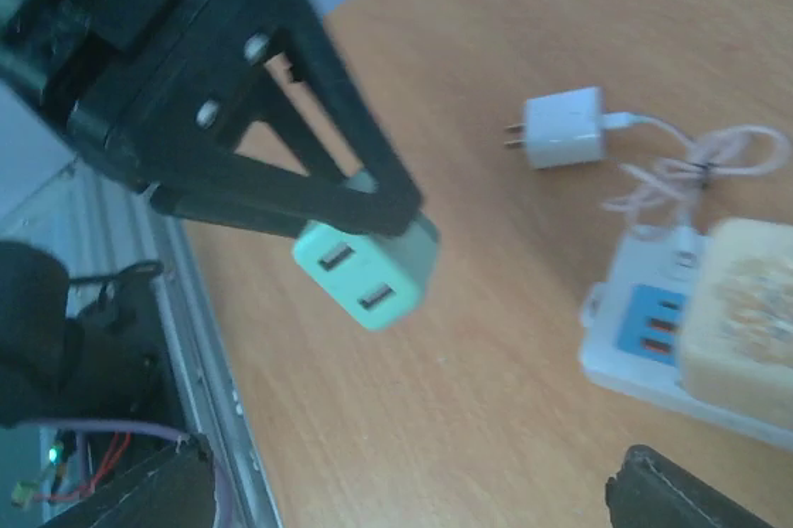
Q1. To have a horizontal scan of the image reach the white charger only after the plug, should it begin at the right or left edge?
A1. Left

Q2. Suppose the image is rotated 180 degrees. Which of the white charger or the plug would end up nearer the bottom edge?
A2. The white charger

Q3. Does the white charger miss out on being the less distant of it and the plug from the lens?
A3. Yes

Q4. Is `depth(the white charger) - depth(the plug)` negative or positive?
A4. Positive

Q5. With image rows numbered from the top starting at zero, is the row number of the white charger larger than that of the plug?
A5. No

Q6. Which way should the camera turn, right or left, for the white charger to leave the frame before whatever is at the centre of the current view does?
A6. Left

